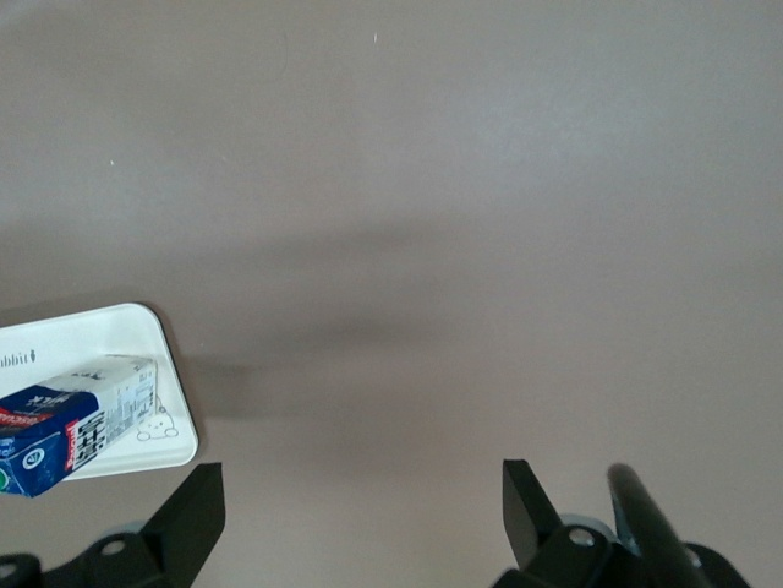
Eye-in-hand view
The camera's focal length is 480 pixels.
> Relative to the gripper, how far over to the left or right is the point at (x=74, y=418)? Tell me briefly.
Looks like 29.1 cm left.
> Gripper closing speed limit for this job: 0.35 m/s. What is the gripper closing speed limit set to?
The gripper closing speed limit is set to 0.35 m/s.
> The point at (x=74, y=418) — how far ahead of the fingertips along the approach axis? Tell me briefly.
Roughly 27.6 cm.
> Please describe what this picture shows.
A blue and white carton lies on a white tray at the left of a plain greyish surface, with black gripper fingers at the bottom edge.
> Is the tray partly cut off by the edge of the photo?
Yes, on the left side.
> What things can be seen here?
White tray, blue and white carton, black gripper parts, plain surface
